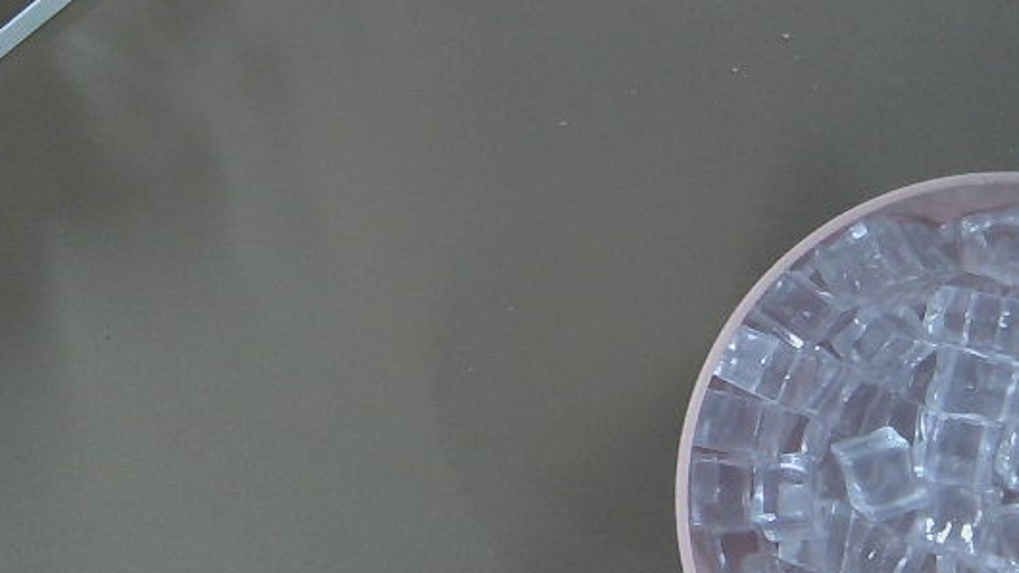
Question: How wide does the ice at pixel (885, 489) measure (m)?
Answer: about 0.022 m

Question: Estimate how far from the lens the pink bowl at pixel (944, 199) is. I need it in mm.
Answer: about 278 mm

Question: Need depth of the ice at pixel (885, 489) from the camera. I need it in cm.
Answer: about 30.1 cm

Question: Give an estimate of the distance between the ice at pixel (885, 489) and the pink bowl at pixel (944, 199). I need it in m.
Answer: about 0.099 m

